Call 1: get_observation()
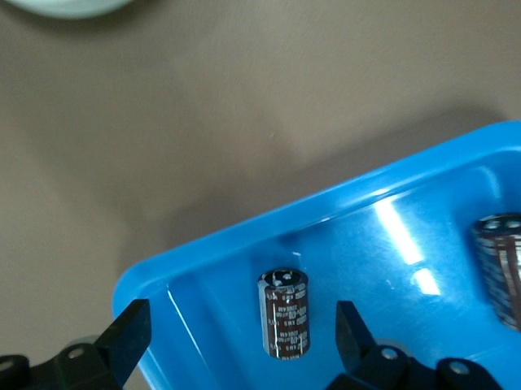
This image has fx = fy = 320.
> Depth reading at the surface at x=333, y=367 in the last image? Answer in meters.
0.218 metres.
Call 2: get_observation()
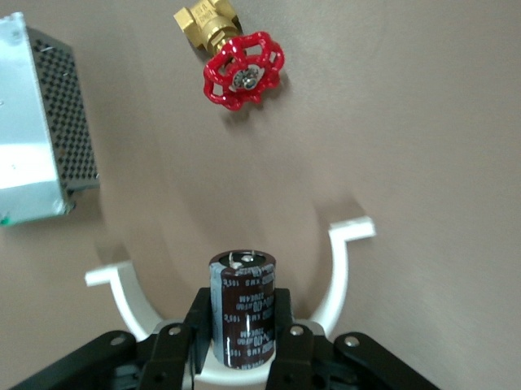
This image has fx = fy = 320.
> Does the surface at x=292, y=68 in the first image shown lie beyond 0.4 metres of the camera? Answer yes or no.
No.
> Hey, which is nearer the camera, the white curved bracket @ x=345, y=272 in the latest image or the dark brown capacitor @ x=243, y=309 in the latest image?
The dark brown capacitor.
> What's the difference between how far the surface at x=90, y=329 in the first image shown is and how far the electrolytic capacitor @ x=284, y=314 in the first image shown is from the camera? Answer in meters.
0.051 metres.
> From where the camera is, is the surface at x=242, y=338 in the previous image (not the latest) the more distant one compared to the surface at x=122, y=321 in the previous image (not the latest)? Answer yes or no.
Yes.
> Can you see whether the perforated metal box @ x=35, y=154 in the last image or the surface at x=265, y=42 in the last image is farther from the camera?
The perforated metal box @ x=35, y=154 in the last image.
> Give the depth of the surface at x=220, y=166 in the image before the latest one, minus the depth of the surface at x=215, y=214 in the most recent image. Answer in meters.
-0.030 metres.
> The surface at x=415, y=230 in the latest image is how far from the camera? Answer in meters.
0.202 metres.
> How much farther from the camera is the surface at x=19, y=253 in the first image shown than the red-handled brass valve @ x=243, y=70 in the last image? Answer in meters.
0.050 metres.
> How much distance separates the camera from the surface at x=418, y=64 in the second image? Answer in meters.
0.193 metres.
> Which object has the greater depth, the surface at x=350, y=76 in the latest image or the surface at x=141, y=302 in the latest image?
The surface at x=141, y=302 in the latest image.
